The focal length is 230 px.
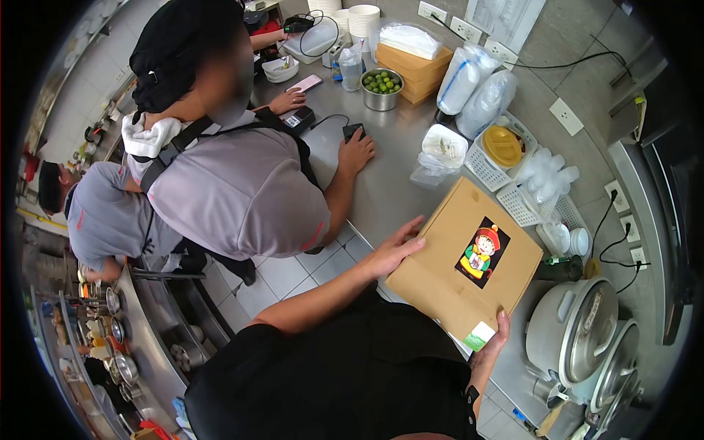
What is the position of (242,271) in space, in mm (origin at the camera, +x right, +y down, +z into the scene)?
(-836, 345, 1412)

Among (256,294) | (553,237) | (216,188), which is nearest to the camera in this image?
(216,188)

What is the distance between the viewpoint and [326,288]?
1.325 feet

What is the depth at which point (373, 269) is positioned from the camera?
1.297 ft

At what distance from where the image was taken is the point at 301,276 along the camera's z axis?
155.9cm

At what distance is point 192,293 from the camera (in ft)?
4.401

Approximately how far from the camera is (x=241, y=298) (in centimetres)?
152.2

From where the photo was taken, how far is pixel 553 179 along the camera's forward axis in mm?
535

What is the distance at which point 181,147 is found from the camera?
0.240 m

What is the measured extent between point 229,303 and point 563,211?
225.4cm

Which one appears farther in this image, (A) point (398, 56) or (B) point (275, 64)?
(B) point (275, 64)

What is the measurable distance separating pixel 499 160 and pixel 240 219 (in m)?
0.669

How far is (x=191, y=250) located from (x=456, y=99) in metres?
2.009

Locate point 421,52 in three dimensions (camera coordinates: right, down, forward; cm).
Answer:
(20.5, -57.2, 58.0)

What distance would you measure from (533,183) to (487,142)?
0.947ft

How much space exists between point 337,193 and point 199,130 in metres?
0.369

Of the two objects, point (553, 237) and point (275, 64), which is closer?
point (553, 237)

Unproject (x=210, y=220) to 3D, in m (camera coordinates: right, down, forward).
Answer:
(-0.225, -0.003, 0.283)

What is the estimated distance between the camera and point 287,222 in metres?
0.359

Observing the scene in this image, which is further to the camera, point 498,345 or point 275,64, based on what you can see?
point 275,64

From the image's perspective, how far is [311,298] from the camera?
399 mm

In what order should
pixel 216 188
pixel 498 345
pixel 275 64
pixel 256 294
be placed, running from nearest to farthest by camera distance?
pixel 216 188 → pixel 498 345 → pixel 275 64 → pixel 256 294

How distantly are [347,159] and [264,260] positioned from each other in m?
1.264
